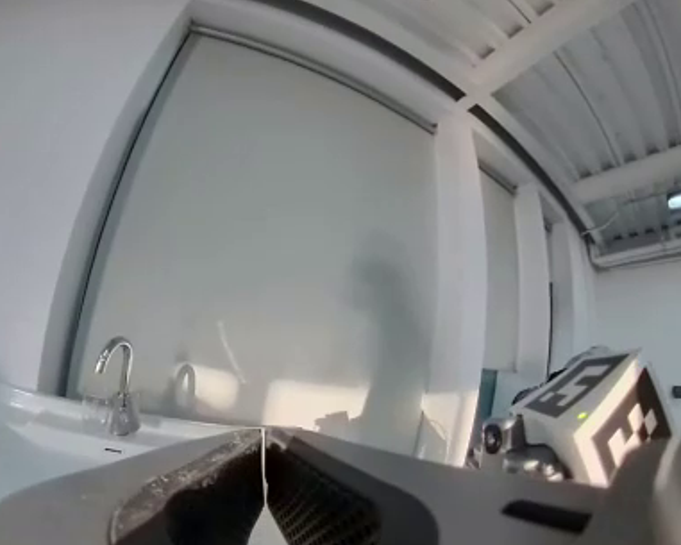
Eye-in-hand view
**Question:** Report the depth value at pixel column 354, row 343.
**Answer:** 112.2 cm

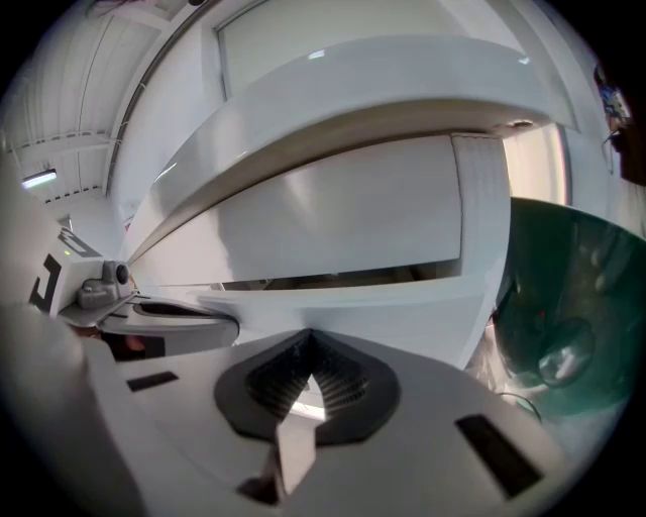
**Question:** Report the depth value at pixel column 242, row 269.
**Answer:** 14.4 cm

